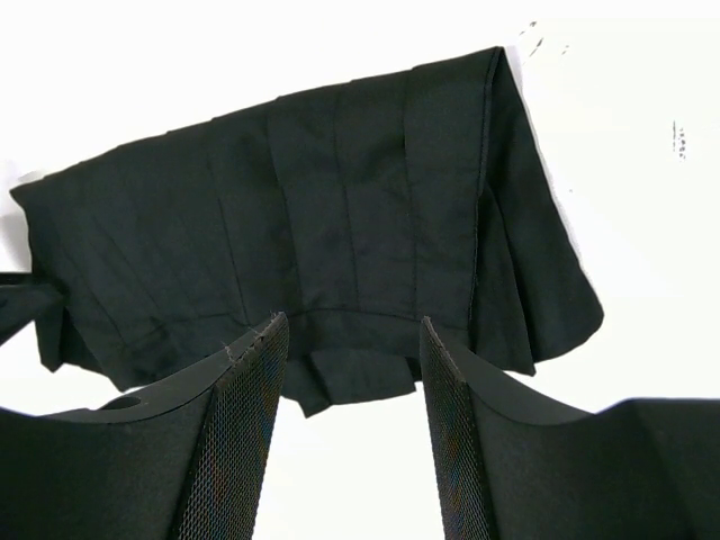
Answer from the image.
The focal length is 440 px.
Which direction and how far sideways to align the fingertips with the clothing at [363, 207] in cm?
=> right 0.1 centimetres
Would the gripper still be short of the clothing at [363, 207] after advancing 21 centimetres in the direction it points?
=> no
